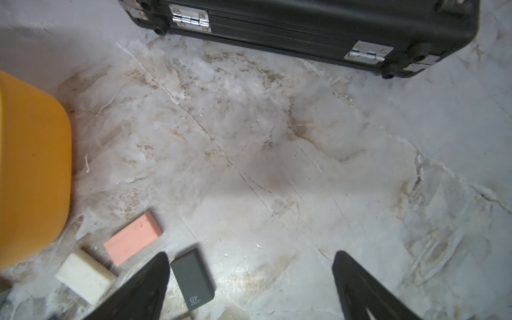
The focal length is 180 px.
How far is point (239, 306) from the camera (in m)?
0.17
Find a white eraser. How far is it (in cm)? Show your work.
Position in the image: (84, 275)
Edges: (65, 260), (106, 292)
Size in pixels = sqrt((106 - 65)**2 + (292 - 260)**2) = 52 px
Actual size ~ 4.5 cm
Distance = focal length * actual size / size in pixels = 180 * 4.5 / 52 = 15.6 cm
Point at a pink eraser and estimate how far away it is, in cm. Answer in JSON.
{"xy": [132, 238], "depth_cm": 16.6}
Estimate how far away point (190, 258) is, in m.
0.17
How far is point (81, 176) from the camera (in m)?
0.18
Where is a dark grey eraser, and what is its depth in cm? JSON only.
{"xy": [192, 278], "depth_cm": 16.5}
